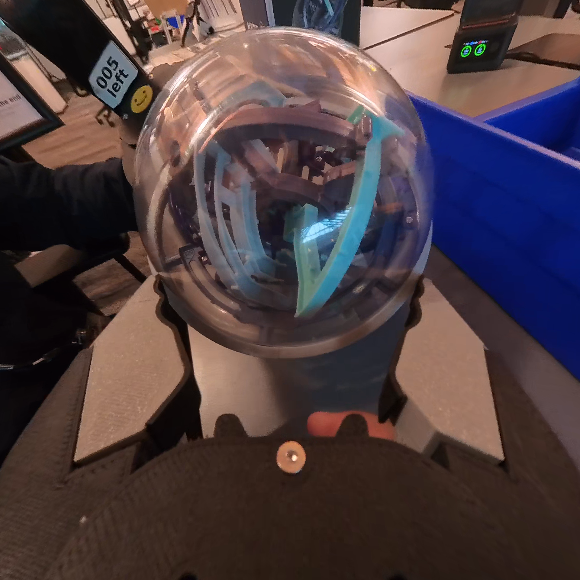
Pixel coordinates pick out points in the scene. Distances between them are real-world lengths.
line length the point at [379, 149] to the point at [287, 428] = 6 in.
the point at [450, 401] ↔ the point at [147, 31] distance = 209 in.
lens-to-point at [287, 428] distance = 6 in.
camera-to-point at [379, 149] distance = 4 in.
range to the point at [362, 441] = 2 in.
